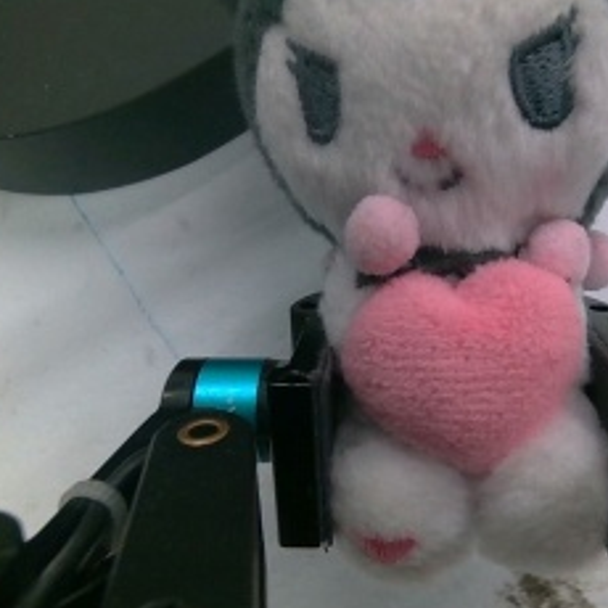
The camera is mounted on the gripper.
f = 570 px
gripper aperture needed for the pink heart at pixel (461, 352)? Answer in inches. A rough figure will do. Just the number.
1
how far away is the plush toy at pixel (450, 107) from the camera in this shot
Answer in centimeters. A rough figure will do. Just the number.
6
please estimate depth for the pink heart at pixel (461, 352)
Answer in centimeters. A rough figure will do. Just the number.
6
